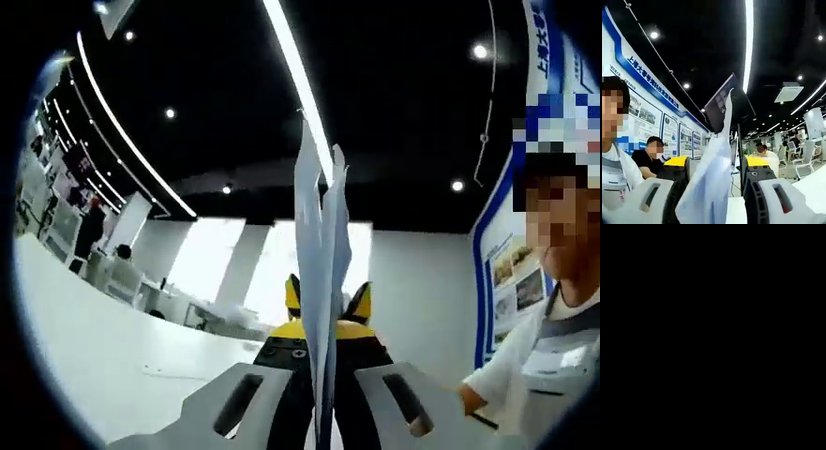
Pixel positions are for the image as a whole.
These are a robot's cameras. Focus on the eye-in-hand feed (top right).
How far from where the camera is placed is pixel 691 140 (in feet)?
11.59

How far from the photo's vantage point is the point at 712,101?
3.325 ft

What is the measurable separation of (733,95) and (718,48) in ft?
5.32

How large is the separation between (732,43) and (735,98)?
1637mm

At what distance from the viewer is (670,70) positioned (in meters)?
2.21

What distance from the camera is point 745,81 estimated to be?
2234 millimetres

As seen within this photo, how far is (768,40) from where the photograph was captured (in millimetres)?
1445

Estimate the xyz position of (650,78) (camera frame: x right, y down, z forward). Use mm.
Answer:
(-1355, -721, 1678)

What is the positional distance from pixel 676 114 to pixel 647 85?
1367mm

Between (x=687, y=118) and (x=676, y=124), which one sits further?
(x=687, y=118)

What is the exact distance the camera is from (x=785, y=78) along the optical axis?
7.793ft

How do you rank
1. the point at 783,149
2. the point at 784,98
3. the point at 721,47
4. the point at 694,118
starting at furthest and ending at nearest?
1. the point at 694,118
2. the point at 784,98
3. the point at 783,149
4. the point at 721,47

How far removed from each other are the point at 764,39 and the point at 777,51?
1.621 feet

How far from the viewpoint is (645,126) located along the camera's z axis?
144.6cm

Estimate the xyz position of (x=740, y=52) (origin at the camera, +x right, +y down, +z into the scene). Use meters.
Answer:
(0.595, -1.342, 1.857)

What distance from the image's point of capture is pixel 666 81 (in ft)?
7.79

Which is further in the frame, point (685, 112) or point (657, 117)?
point (685, 112)
